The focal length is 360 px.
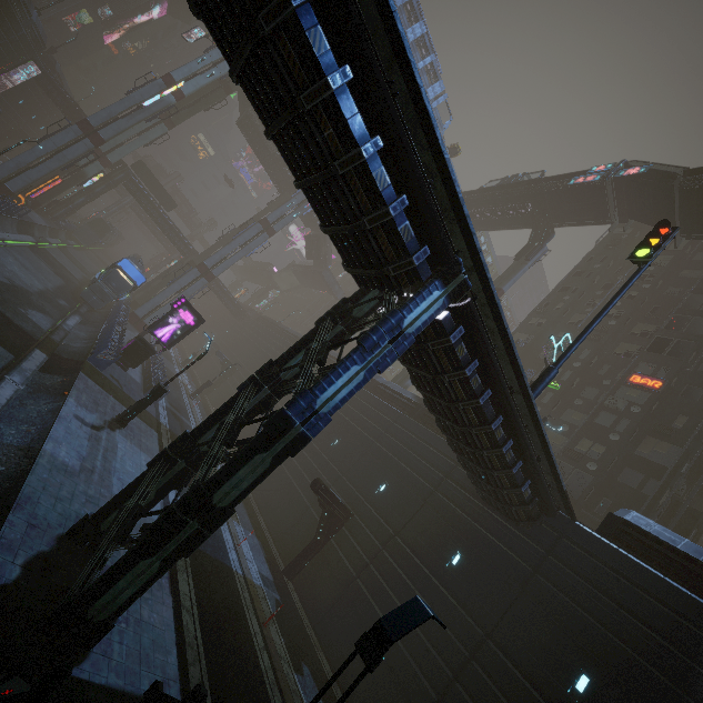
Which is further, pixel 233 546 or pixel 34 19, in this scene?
pixel 34 19

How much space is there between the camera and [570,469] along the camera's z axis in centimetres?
2662

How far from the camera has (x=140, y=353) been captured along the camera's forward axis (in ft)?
78.0

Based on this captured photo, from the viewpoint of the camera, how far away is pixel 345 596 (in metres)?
18.0

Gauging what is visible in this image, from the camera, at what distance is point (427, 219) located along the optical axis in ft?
28.0

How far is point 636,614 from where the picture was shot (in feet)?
40.4

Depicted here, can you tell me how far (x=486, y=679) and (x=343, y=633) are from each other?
6.62m

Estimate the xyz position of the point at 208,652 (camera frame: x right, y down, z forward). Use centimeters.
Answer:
(-405, 851, 1008)

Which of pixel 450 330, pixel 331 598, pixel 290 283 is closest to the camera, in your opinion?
pixel 450 330

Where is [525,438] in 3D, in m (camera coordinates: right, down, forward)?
(6.36, 3.15, 12.93)

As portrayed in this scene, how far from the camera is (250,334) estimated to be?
54.1 metres

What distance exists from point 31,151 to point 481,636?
47.1 metres

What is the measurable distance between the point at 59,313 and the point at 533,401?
30217mm

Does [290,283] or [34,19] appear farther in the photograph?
[290,283]

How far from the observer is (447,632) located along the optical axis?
48.0ft

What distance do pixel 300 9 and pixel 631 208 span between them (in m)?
38.4

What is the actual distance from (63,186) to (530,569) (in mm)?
55558

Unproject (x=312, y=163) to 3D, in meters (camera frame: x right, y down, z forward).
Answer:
(-0.89, -4.32, 8.17)

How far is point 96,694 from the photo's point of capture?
6.69 metres

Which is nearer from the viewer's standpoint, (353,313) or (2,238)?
(353,313)

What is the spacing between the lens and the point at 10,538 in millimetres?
7641

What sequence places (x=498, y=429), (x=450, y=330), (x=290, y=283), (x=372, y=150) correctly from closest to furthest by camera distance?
(x=372, y=150) < (x=450, y=330) < (x=498, y=429) < (x=290, y=283)

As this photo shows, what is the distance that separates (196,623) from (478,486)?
1203 centimetres
